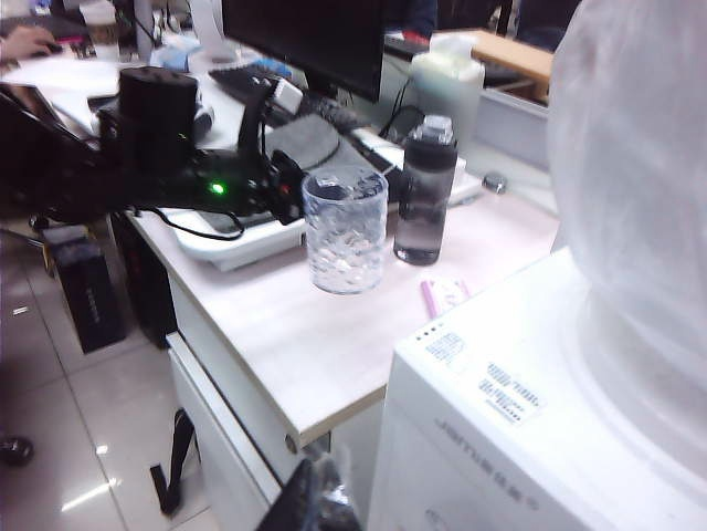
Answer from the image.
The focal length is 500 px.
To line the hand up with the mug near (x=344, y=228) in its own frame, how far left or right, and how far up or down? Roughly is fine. left: 0.01m, down: 0.14m
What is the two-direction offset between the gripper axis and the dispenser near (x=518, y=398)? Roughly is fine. right: 0.09m, down: 0.12m
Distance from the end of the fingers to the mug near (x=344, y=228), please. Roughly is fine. ~0.38m
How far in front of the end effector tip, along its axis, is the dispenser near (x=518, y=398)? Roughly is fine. ~0.14m
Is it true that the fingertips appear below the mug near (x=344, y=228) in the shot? yes
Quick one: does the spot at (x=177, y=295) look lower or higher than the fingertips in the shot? higher
